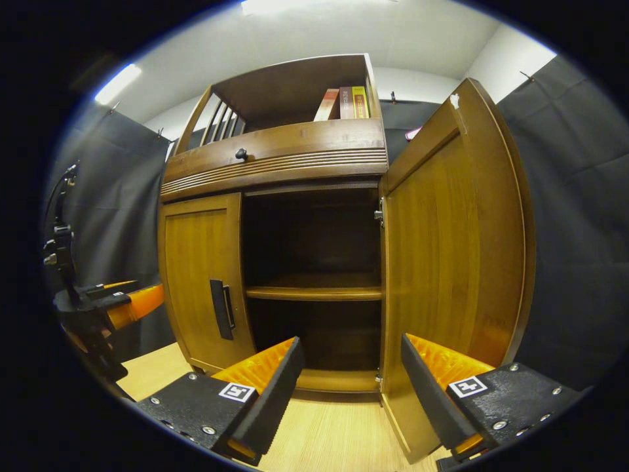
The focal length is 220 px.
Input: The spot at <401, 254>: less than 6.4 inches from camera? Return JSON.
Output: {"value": false}
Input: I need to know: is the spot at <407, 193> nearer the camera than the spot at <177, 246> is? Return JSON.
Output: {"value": true}
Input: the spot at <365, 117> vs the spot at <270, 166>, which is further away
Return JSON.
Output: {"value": "spot at <365, 117>"}
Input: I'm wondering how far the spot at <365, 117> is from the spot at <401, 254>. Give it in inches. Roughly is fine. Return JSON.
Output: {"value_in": 20}
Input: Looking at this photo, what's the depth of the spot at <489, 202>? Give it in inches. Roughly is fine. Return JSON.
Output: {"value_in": 3}
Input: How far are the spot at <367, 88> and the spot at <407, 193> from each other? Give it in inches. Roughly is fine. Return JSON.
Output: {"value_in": 25}
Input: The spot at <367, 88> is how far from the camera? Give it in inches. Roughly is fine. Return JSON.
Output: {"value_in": 22}
